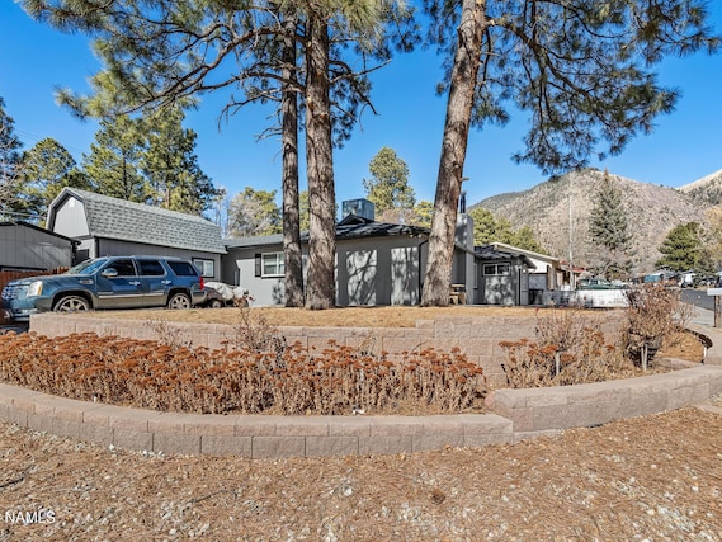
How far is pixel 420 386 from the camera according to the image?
350cm

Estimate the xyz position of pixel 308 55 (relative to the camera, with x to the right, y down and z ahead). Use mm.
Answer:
(-983, -4075, 7102)

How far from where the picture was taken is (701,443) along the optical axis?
9.41 feet

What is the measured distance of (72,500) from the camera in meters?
2.21

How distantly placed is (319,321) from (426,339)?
1497mm

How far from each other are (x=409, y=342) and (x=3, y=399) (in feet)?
12.8

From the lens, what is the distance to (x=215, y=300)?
1273 cm

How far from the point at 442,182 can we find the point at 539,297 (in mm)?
14971

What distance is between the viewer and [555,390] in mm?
3145

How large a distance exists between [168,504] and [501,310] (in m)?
5.65

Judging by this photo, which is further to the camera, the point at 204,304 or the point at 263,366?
the point at 204,304

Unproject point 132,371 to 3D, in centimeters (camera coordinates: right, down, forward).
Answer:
(-210, 92, 345)

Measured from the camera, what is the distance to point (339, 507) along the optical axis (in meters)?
2.14

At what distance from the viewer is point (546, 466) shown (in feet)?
8.24

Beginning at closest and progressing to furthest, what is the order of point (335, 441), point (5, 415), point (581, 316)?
point (335, 441) → point (5, 415) → point (581, 316)

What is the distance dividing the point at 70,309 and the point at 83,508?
711 centimetres

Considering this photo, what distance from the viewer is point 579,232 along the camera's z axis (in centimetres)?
6682

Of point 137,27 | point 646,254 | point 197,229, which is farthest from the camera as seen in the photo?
point 646,254

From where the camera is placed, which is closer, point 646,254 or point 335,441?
point 335,441

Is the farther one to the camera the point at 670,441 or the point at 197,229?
the point at 197,229

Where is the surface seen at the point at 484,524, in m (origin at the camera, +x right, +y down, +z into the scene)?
(0.65, 1.33, 1.97)

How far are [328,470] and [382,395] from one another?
87 cm

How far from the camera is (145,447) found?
2.75 meters
